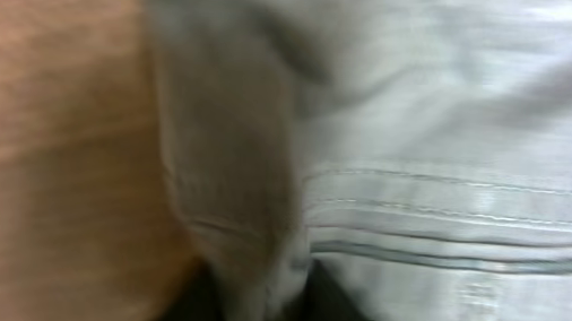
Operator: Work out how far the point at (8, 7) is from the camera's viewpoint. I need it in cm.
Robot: Roughly 8.7 centimetres.
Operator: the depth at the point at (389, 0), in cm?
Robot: Its depth is about 8.7 centimetres.
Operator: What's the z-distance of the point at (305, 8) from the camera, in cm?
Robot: It's 8.6 centimetres away.
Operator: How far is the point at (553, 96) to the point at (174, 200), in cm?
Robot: It's about 9.8 centimetres.
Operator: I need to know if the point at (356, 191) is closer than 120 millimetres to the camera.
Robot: yes
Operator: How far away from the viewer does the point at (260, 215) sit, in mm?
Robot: 92 millimetres from the camera.
